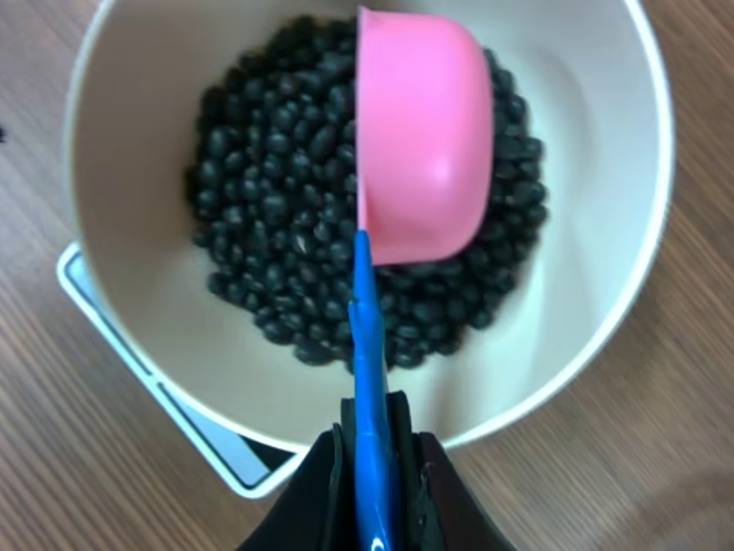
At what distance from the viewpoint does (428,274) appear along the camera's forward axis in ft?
0.591

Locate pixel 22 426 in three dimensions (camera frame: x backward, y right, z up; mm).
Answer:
(-268, -185, -81)

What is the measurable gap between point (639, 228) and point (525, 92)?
7.3cm

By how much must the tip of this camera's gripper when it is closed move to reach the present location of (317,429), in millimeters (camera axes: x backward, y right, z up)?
(-54, -17, -11)

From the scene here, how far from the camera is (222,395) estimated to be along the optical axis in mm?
151

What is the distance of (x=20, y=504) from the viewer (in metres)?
0.270

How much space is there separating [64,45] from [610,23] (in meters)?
0.260

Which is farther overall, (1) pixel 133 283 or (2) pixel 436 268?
(2) pixel 436 268

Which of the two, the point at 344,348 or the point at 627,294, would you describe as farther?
the point at 344,348

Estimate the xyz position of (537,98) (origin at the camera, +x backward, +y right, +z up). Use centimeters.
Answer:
(-17.3, 6.0, 6.2)

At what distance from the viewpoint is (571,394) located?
22.8cm

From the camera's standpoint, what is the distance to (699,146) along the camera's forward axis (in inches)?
8.54

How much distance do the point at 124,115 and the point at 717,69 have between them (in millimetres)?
244

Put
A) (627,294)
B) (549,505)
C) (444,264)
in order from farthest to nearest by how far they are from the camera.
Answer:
(549,505) > (444,264) > (627,294)

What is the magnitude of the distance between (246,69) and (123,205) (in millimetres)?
66

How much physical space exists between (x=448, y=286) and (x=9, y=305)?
0.775ft

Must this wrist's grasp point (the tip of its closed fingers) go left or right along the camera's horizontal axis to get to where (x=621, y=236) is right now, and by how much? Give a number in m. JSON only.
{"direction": "right", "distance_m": 0.069}

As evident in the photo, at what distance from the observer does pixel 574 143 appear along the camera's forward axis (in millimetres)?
164

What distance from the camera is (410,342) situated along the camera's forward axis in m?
0.185

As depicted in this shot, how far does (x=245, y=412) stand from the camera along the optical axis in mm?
148

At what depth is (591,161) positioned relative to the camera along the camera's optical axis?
15.5cm

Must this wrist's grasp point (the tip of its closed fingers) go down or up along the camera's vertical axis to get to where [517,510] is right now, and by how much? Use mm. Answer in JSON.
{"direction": "down", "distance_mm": 77}

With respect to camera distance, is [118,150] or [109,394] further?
[109,394]

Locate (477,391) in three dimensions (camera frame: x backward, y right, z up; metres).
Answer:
(-0.154, 0.035, -0.036)

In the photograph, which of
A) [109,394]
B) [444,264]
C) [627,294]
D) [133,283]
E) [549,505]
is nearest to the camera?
[627,294]

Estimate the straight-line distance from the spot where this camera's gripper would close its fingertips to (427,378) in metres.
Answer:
0.085

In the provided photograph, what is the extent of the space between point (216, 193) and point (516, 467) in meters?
0.182
